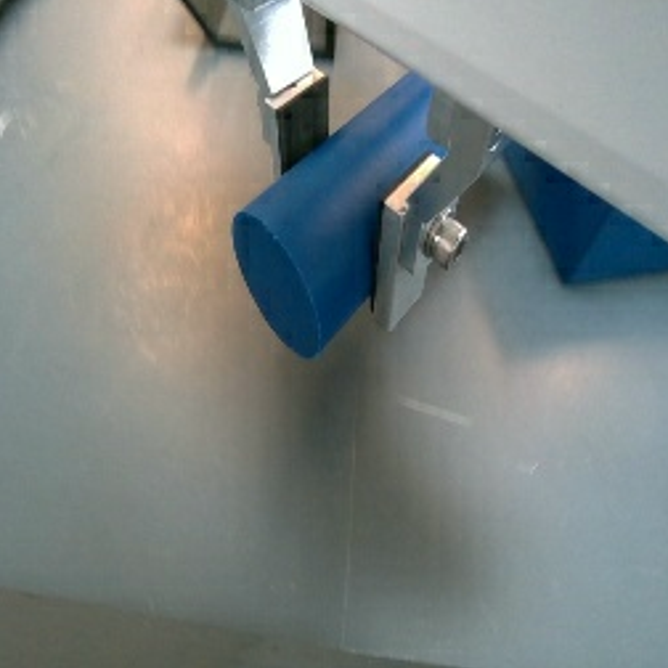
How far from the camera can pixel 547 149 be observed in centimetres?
6.5

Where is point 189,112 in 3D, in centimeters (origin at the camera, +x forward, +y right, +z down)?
(23.9, -8.5, -9.8)

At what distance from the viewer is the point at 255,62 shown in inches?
5.37

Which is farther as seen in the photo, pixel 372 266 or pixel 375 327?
pixel 375 327

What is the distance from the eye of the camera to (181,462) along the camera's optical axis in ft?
0.498

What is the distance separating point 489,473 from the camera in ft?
0.509

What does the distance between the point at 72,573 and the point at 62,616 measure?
0.013 metres

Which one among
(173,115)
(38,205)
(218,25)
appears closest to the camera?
(38,205)

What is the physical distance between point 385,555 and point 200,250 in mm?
130

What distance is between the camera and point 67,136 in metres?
0.227

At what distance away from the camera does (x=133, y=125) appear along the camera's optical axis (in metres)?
0.233

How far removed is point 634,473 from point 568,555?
40mm

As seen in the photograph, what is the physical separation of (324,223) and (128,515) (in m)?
0.102

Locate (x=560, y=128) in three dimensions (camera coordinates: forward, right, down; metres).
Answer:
(0.062, 0.034, -0.023)

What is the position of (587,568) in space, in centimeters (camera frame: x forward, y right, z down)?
(14.2, 8.7, 6.0)

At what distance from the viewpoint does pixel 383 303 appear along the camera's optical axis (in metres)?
0.141

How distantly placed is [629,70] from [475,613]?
12.4cm

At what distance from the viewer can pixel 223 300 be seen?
18.4cm

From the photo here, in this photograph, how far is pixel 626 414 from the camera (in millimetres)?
168

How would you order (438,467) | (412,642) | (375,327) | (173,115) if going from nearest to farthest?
(412,642) → (438,467) → (375,327) → (173,115)

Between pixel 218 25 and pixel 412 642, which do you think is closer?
pixel 412 642

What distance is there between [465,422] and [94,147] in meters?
0.220

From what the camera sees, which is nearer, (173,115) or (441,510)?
(441,510)
